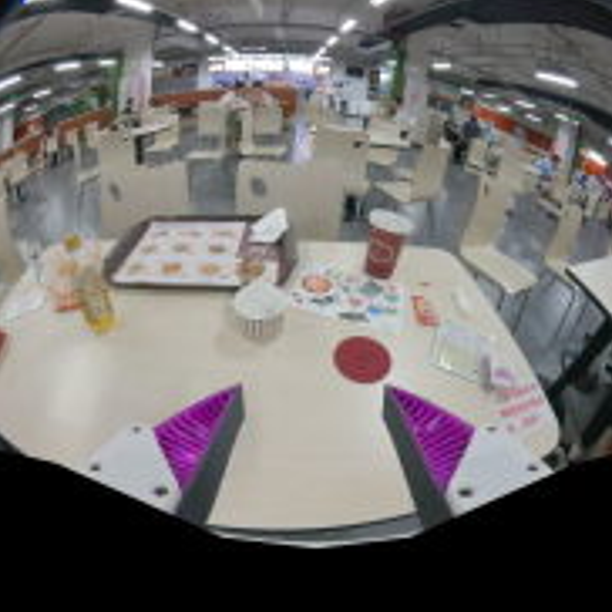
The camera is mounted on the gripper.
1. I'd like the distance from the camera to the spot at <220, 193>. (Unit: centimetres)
~288.4 centimetres
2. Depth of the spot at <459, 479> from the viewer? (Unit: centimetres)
~6.7 centimetres
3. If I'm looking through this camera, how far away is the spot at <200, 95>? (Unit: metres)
~4.984 metres
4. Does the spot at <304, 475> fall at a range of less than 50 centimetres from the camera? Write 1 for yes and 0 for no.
1
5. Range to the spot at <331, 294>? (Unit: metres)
~0.555 metres
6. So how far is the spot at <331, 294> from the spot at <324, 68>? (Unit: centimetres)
~789.2 centimetres
